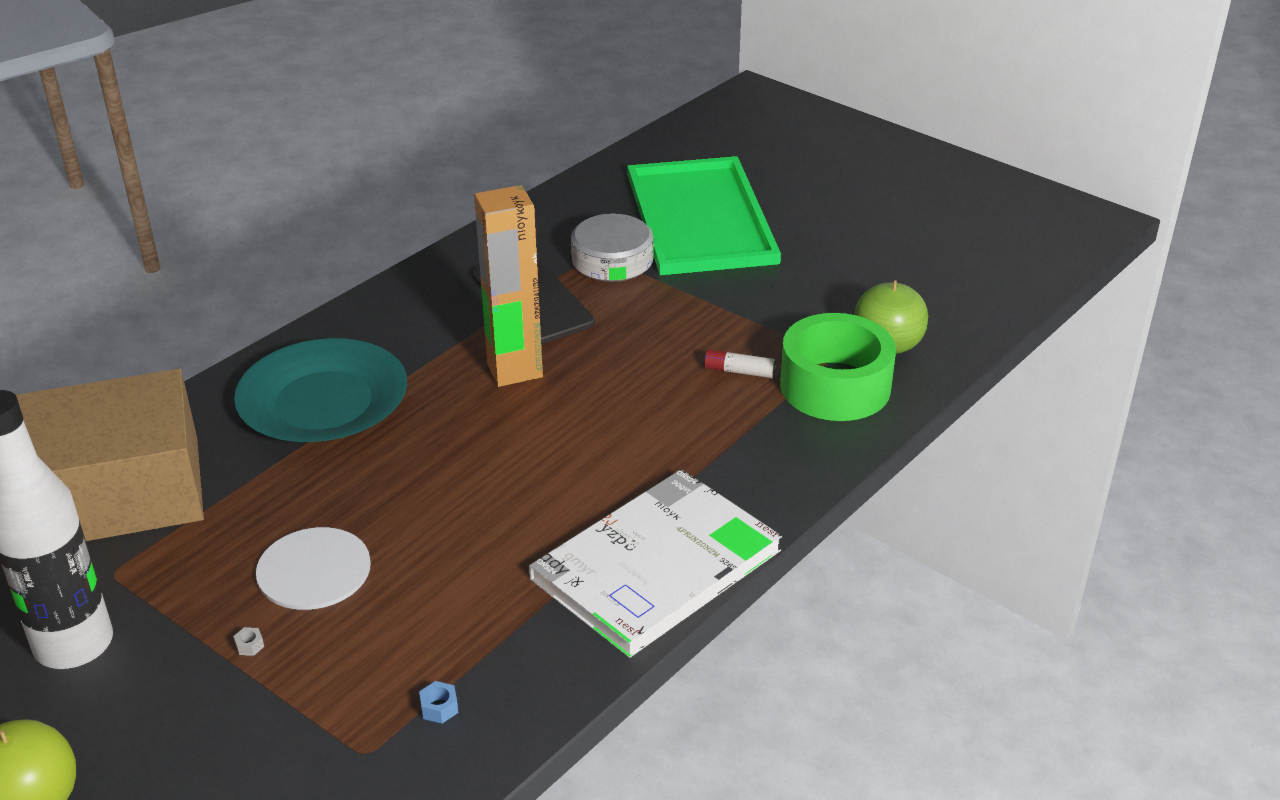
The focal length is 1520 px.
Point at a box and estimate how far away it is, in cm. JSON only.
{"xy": [509, 284], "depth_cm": 136.0}
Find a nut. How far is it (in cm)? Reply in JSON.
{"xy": [249, 646], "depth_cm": 115.3}
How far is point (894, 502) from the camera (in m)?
2.154
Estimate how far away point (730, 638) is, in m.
2.062
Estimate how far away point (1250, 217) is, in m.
2.922
